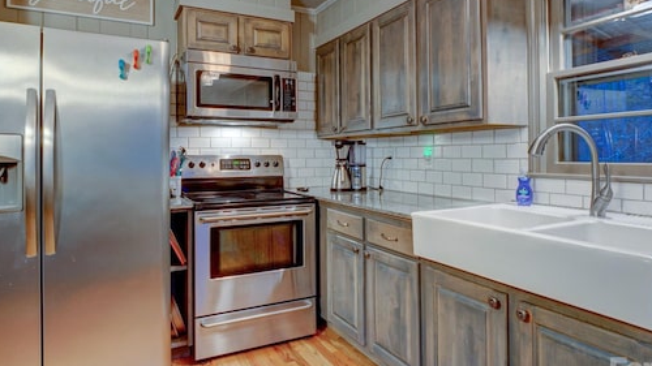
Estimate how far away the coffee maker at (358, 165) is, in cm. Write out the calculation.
Edge pixels: (357, 140), (357, 190)
True size ≈ 39.6 cm
Apparent size = 190 - 140 = 50 px
Focal length ≈ 430 px
Depth = focal length · true size / apparent size = 430 · 39.6 / 50 = 340.6 cm
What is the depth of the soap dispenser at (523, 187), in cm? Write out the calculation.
Edge pixels: (524, 173), (524, 205)
True size ≈ 16.1 cm
Apparent size = 205 - 173 = 32 px
Depth = focal length · true size / apparent size = 430 · 16.1 / 32 = 216.3 cm
